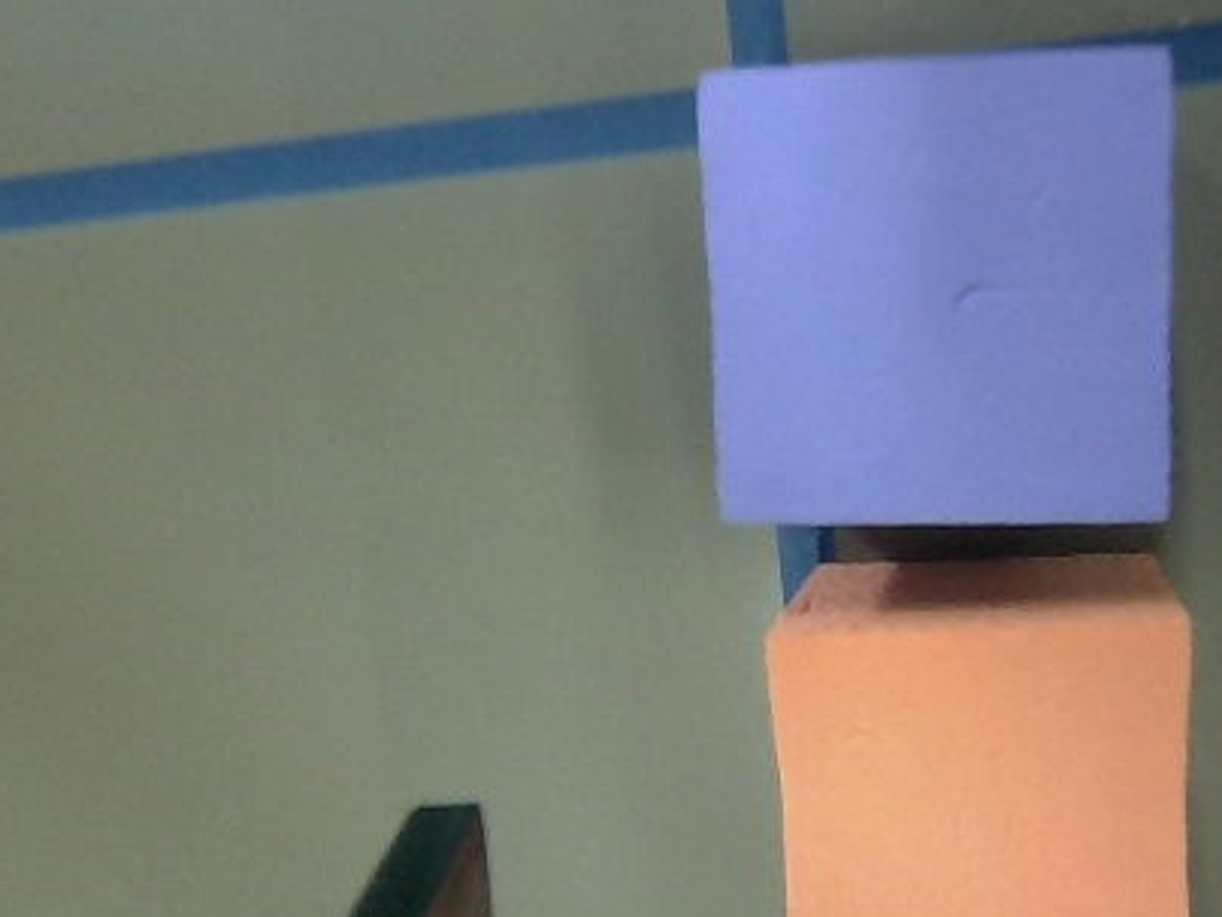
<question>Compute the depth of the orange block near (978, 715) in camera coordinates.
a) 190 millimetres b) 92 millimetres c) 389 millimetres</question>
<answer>a) 190 millimetres</answer>
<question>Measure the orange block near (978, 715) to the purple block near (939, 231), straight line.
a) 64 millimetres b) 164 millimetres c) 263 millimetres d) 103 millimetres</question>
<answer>a) 64 millimetres</answer>
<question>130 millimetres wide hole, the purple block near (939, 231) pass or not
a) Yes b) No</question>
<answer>a) Yes</answer>
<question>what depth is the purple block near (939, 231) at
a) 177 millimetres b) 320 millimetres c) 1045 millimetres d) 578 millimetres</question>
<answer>a) 177 millimetres</answer>
